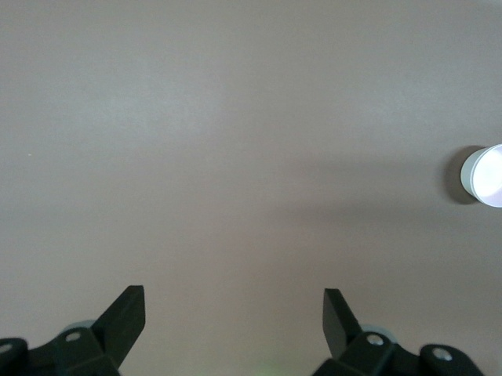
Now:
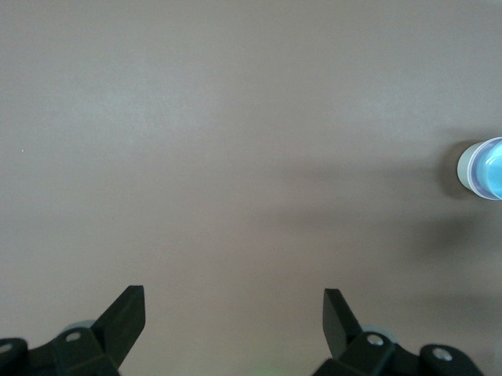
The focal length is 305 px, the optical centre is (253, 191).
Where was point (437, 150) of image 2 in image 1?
[440, 156]
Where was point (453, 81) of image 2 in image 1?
[457, 85]
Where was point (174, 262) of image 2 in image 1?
[176, 264]
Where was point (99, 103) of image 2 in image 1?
[102, 109]
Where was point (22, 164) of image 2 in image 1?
[29, 168]
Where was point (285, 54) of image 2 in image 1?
[286, 59]
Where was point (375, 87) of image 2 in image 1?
[377, 92]
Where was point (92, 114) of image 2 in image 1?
[95, 120]
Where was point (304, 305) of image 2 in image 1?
[304, 309]
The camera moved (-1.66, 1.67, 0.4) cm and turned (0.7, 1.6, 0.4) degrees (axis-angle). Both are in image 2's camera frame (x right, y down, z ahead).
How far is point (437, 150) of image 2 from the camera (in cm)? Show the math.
In image 1: (440, 156)
Lens distortion: small
Corrected for the turn = (440, 156) rotated by (-0.7, -1.6, -0.4) degrees = (428, 159)
Shift in x = 428 - 437 = -9 px, too small to triangulate
Estimated depth ≈ 60.5 cm
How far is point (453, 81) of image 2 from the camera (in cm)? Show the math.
In image 1: (457, 85)
Lens distortion: small
Corrected for the turn = (457, 85) rotated by (-0.7, -1.6, -0.4) degrees = (443, 90)
Shift in x = 443 - 453 = -10 px
Pixels from centre = 443 - 253 = 190 px
Depth = (focal length * move right - pixels from centre * move ahead) / shift = (305 * (-1.66) - 190 * 0.4) / (-10) = (-506.3 - 76) / (-10) = -582.3 / (-10) = 58.2 cm
